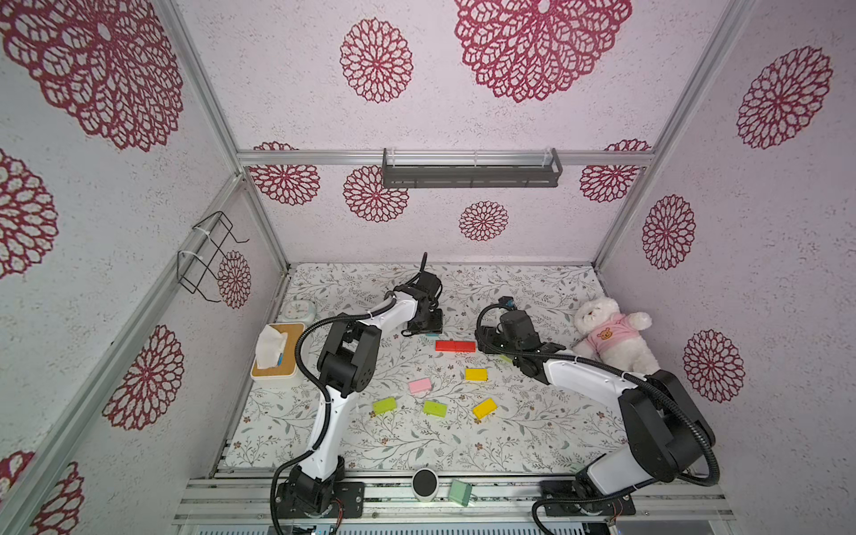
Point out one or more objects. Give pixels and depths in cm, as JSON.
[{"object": "yellow rectangular block", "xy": [471, 374], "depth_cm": 96.5}, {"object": "red block", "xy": [446, 346], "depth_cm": 100.9}, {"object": "pink block", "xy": [424, 384], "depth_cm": 93.3}, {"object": "white teddy bear pink shirt", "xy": [611, 337], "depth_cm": 92.9}, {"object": "green block", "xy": [430, 408], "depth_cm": 89.4}, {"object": "green block", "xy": [389, 404], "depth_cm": 90.4}]
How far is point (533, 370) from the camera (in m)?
0.667
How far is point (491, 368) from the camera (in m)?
0.976
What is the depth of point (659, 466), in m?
0.457
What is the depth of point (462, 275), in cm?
121.1
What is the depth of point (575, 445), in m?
0.837
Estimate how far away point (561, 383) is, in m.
0.623
